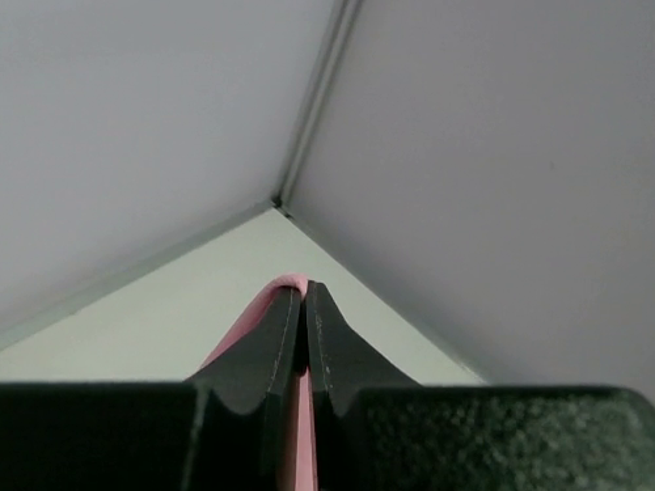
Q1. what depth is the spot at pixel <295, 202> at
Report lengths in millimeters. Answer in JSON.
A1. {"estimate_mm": 1013}

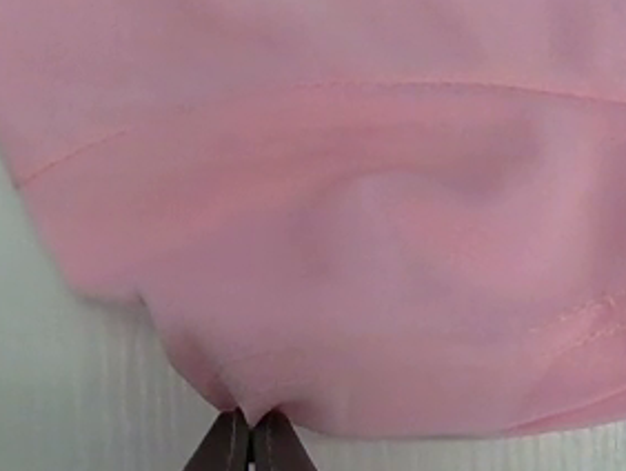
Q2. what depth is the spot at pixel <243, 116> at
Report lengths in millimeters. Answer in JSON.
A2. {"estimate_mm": 215}

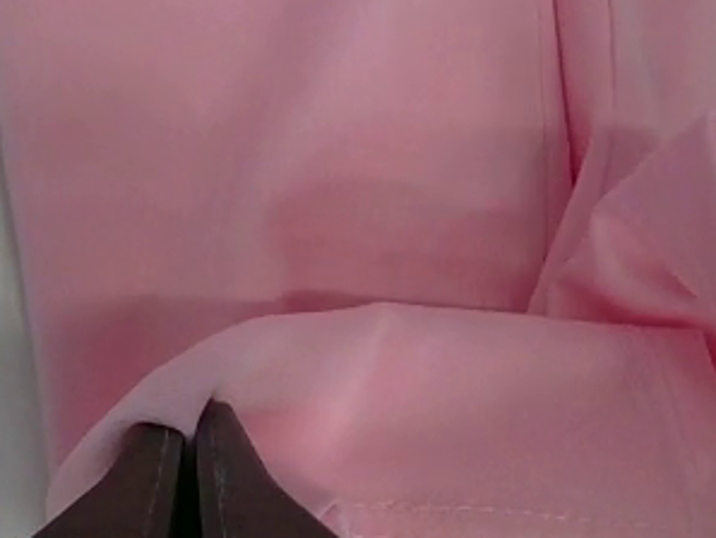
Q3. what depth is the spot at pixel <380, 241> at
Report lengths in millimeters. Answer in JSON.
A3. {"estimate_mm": 209}

